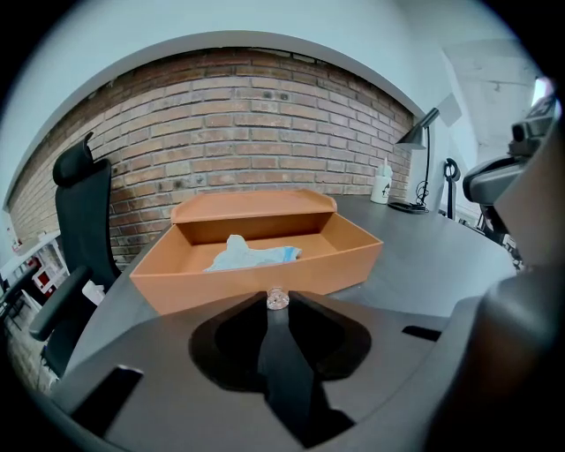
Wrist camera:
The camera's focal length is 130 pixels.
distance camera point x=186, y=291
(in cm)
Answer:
The distance between the lens and point x=186, y=291 is 10.6 centimetres.
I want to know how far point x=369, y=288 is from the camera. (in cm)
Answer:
Seen from the camera, point x=369, y=288 lies at a depth of 14.4 centimetres.
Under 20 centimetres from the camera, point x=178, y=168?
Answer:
no
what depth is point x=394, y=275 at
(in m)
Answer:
Point x=394, y=275 lies at roughly 0.158 metres from the camera.
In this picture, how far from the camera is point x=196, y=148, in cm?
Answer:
Along the camera's viewing axis, point x=196, y=148 is 44.0 centimetres out.
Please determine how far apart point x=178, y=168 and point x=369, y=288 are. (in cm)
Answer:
The distance of point x=178, y=168 from point x=369, y=288 is about 70.1 centimetres.
